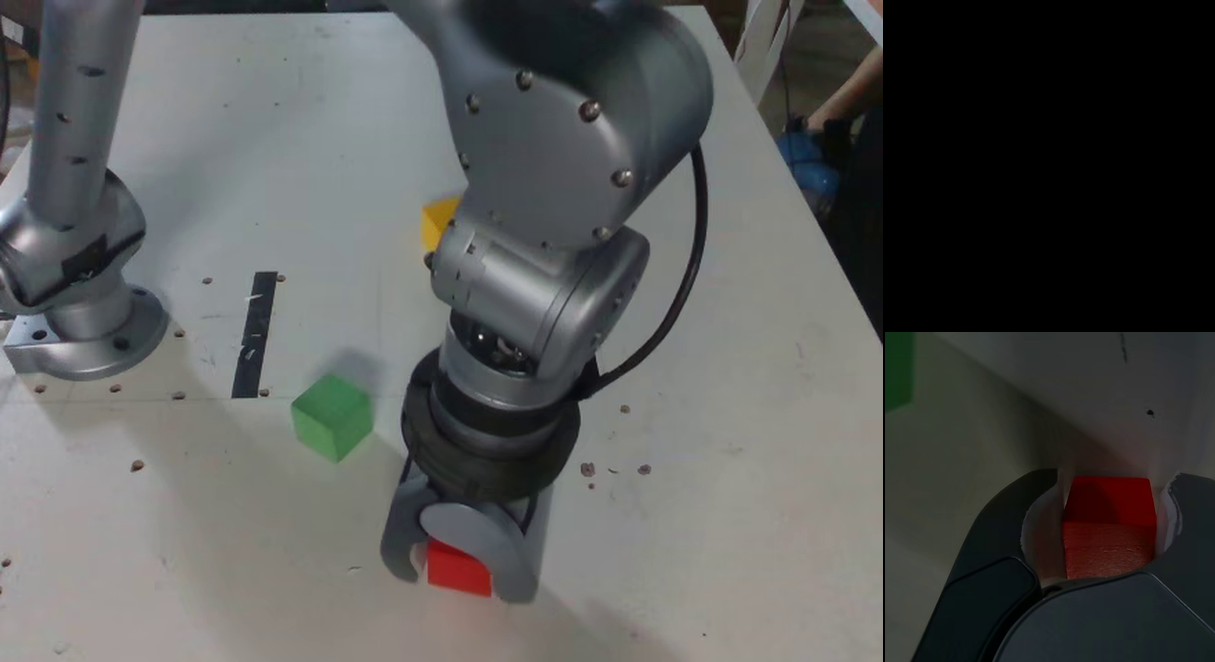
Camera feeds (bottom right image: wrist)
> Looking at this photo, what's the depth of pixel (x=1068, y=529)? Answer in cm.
11.7 centimeters
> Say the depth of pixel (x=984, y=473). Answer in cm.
16.3 centimeters
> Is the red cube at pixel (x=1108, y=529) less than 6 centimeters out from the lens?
nope
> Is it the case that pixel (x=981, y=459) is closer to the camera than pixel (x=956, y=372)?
nope
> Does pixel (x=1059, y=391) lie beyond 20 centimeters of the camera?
nope
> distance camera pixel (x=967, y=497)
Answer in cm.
17.8 centimeters
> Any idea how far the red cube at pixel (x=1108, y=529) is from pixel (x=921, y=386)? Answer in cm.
11.9 centimeters
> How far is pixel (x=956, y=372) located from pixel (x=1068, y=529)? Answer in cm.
9.4 centimeters
